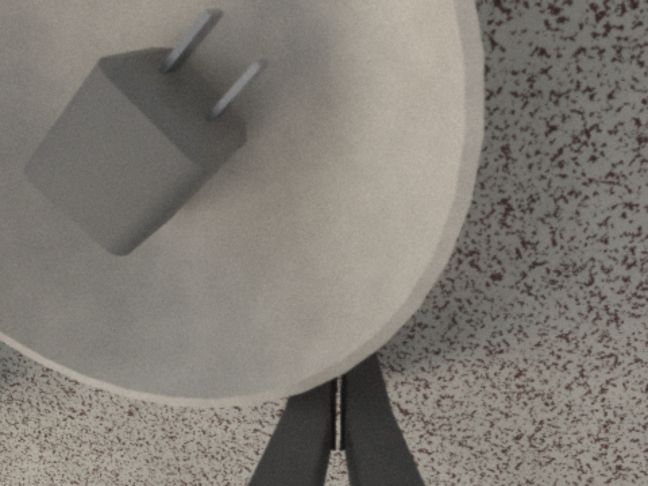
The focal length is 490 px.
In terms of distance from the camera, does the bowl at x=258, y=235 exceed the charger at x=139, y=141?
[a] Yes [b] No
a
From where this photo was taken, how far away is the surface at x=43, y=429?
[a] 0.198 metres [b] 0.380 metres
a
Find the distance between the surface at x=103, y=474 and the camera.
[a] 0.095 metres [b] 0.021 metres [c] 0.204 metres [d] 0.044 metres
c
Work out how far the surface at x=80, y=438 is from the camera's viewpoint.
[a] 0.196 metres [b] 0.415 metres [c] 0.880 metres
a
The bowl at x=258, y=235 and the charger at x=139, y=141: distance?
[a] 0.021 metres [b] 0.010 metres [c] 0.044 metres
c
